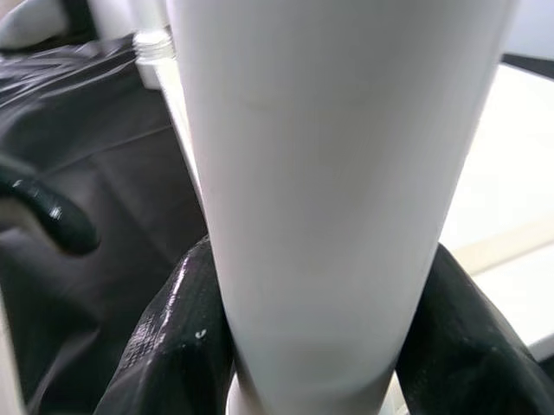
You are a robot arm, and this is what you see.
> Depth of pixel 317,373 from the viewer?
6.0 centimetres
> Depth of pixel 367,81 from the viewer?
4.6 centimetres
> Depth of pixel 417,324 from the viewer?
6.1 centimetres
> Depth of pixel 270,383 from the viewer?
6.3 centimetres
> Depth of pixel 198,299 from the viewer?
6.1 centimetres
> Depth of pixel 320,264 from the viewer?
5.2 centimetres
